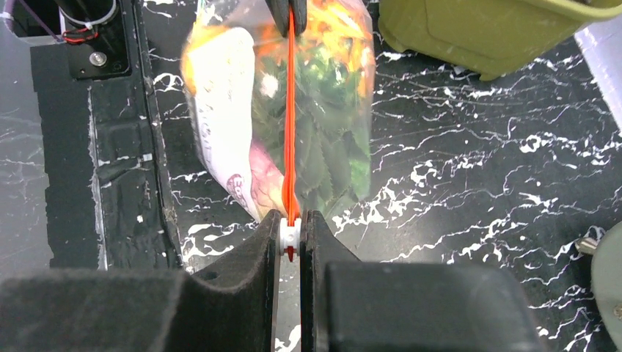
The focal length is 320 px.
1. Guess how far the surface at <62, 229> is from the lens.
350 millimeters.
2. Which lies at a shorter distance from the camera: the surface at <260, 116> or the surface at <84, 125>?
The surface at <260, 116>.
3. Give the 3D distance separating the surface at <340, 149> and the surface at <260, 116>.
50 millimeters.
